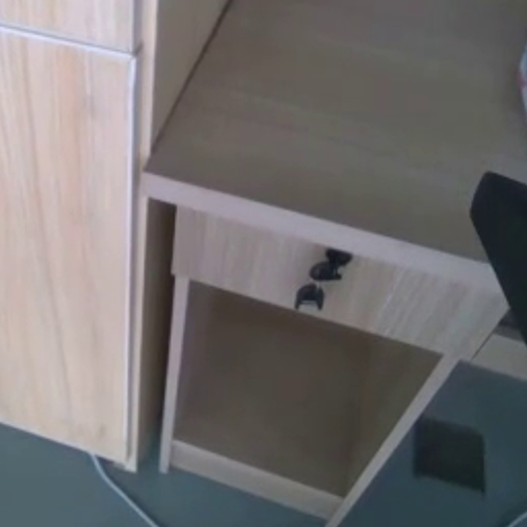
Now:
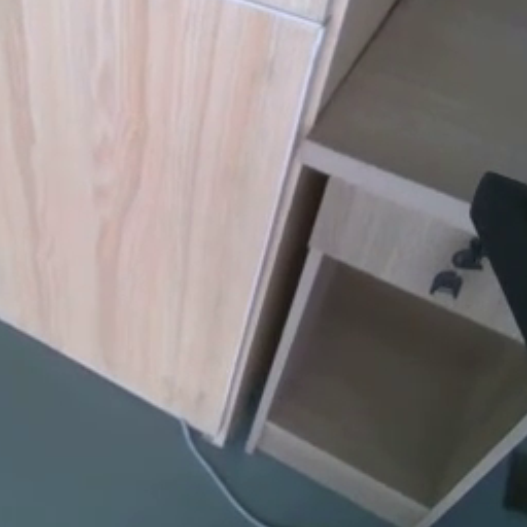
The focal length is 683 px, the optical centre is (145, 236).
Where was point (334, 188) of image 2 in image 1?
[184, 217]
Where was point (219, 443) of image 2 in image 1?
[131, 468]
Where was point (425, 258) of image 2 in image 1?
[285, 274]
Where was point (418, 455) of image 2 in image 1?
[325, 446]
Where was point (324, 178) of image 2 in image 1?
[171, 208]
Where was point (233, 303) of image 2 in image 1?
[110, 338]
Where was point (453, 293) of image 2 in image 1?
[318, 304]
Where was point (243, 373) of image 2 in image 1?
[137, 402]
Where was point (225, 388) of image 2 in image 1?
[123, 417]
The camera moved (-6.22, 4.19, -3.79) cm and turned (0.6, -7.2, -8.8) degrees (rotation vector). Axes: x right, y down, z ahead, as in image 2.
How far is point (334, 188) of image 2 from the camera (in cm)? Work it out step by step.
Same point in image 1: (184, 217)
Lens distortion: small
Without the rotation = (184, 217) rotated by (-0.6, 7.2, 8.8) degrees = (273, 237)
Parallax in x = 273 - 334 = -61 px
Pixels from centre = 273 - 145 = 128 px
Depth = (focal length * move right - pixels from centre * move ahead) / parallax = (683 * (-6.22) - 128 * (-3.79)) / (-61) = (-4248.26 - (-485.12)) / (-61) = -3763.14 / (-61) = 61.7 cm
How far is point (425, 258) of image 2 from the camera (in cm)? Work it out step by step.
Same point in image 1: (285, 274)
Lens distortion: small
Without the rotation = (285, 274) rotated by (-0.6, 7.2, 8.8) degrees = (369, 311)
Parallax in x = 369 - 425 = -56 px
Pixels from centre = 369 - 145 = 224 px
Depth = (focal length * move right - pixels from centre * move ahead) / parallax = (683 * (-6.22) - 224 * (-3.79)) / (-56) = (-4248.26 - (-848.96)) / (-56) = -3399.3 / (-56) = 60.7 cm
